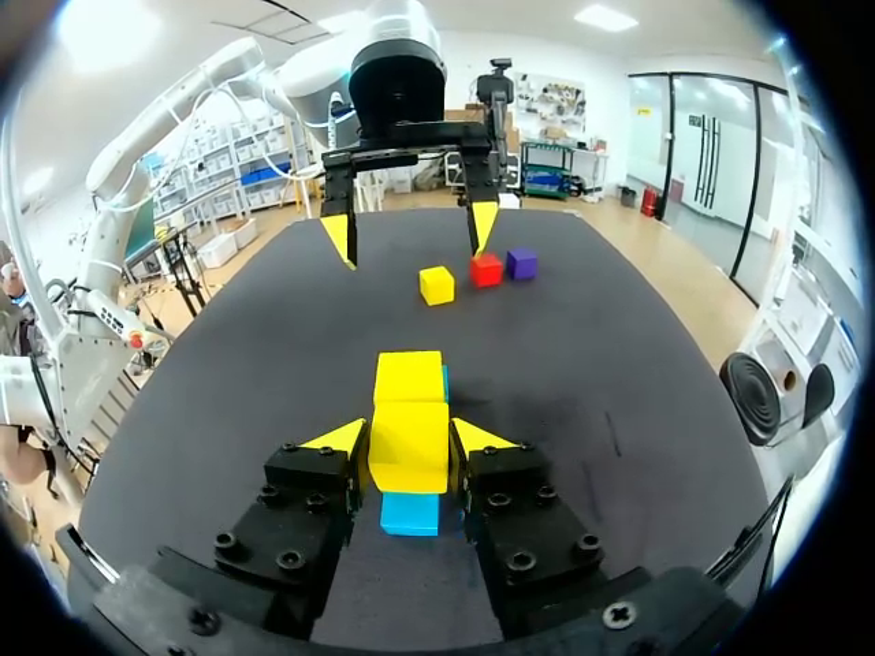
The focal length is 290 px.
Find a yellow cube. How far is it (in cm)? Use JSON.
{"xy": [435, 280], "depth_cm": 31.1}
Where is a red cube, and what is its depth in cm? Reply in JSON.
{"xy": [487, 269], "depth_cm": 33.3}
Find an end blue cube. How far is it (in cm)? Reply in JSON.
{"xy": [408, 513], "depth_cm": 12.6}
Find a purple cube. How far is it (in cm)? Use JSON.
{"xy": [521, 258], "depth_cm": 33.8}
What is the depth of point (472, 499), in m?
0.066
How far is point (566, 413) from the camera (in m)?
0.195
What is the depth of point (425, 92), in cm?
16.0
